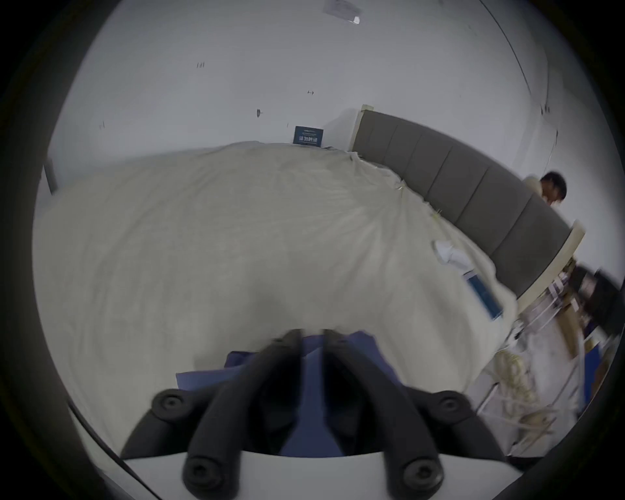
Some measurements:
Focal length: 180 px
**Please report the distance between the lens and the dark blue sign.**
96 cm

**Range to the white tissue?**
39 cm

